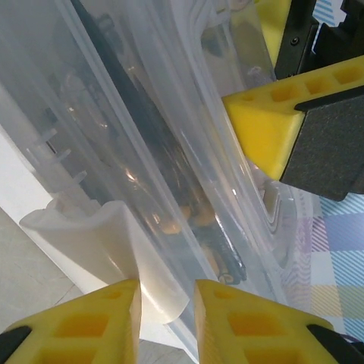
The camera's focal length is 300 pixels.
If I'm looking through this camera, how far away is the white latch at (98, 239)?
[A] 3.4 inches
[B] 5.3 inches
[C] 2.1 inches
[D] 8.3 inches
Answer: [A] 3.4 inches
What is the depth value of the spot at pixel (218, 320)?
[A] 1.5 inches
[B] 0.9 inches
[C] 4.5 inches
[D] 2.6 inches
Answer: [D] 2.6 inches
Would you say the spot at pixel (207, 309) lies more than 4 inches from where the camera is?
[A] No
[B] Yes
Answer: [A] No
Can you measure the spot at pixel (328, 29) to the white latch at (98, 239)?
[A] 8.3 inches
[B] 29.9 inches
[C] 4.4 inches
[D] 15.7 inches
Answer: [A] 8.3 inches
